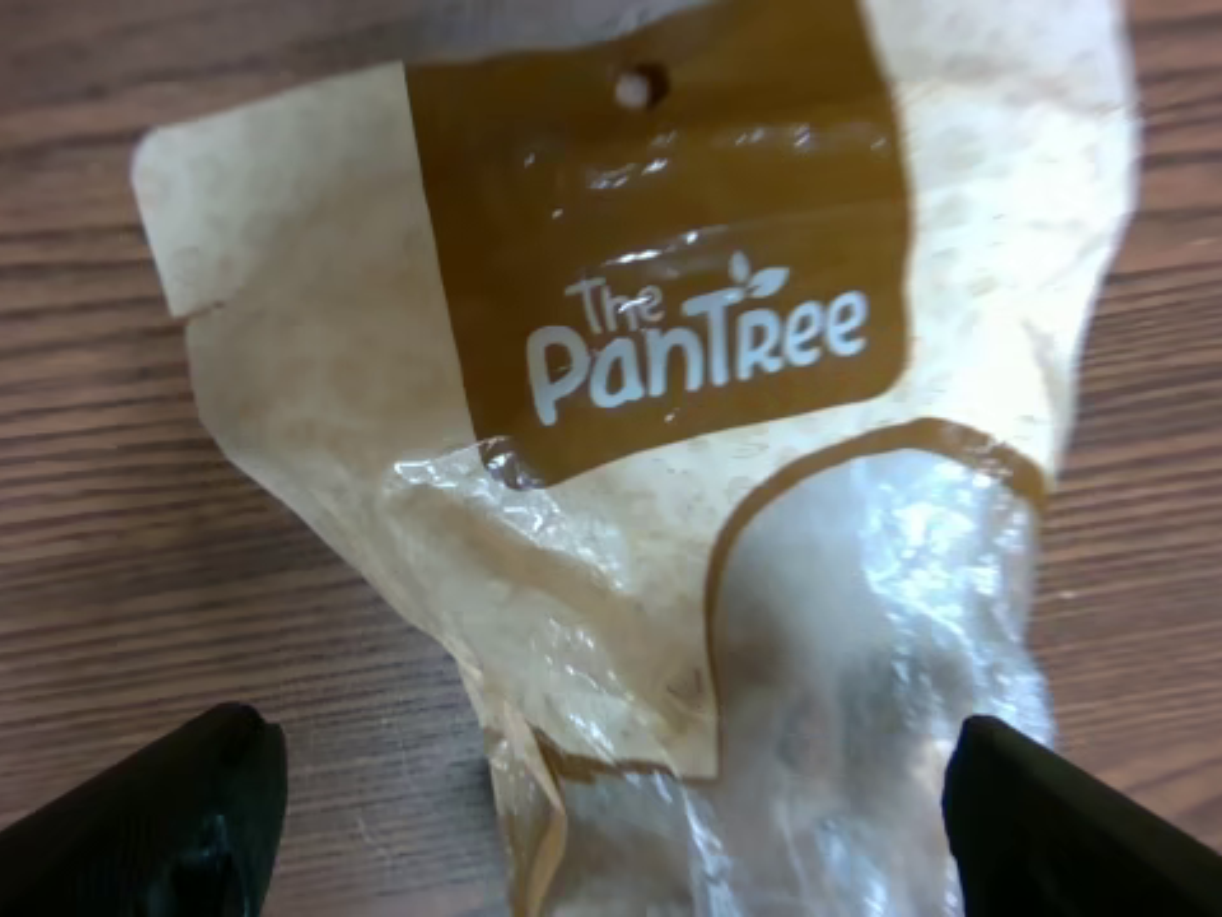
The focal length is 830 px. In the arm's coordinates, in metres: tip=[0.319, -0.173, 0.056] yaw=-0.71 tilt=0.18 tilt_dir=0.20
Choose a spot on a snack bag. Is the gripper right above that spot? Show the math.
Snack bag: at (683, 485)
Spot straight below the gripper: (581, 629)
Gap right in the image ~ 0.016 m
Gap up in the image ~ 0.020 m
Image right, in the arm's axes = (cos(yaw), sin(yaw)) = (cos(-0.71), sin(-0.71)) = (0.758, -0.652)
Image up, in the arm's axes = (-sin(yaw), cos(yaw)) = (0.652, 0.758)
Move = gap right * image right + gap up * image up = 0.016 * (0.758, -0.652) + 0.020 * (0.652, 0.758) = (0.025, 0.005) m
New position = tip + move = (0.319, -0.173) + (0.025, 0.005) = (0.344, -0.168) m
Distance to move = sqrt(0.025**2 + 0.005**2) = 0.025 m
Lined up (within 0.02 m)? 0.025 >= 0.02, so no
